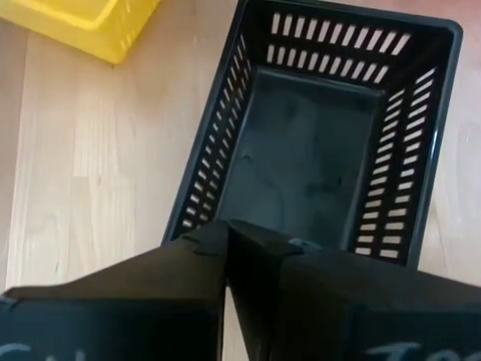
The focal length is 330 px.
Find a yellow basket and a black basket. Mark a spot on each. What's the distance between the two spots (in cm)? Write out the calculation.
Yellow basket: at (97, 25), depth ≈ 19.4 cm
Black basket: at (334, 83), depth ≈ 21.4 cm
Offset in the image plane ≈ 15.4 cm
Depth offset = 21.4 - 19.4 = 2.0 cm
Total distance = √(offset in the image plane² + depth offset²) = √(15.4² + 2.0²) = 15.5 cm
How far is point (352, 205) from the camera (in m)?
0.198
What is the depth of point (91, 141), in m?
0.234
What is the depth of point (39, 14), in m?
0.215
